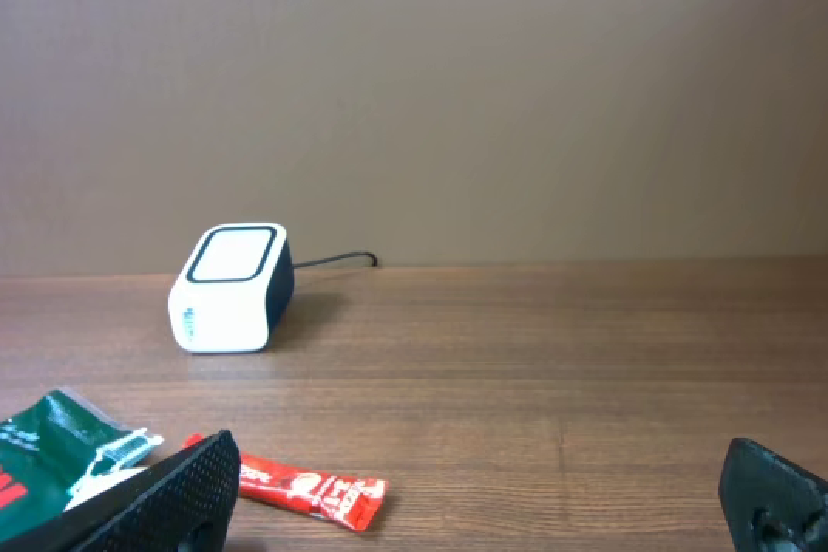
1. How far should the hand move laterally to line up with the red stick sachet in cm?
About 9.8 cm to the left, I think.
2. How far into the scene is the red stick sachet, counting from the camera in cm?
About 30.0 cm.
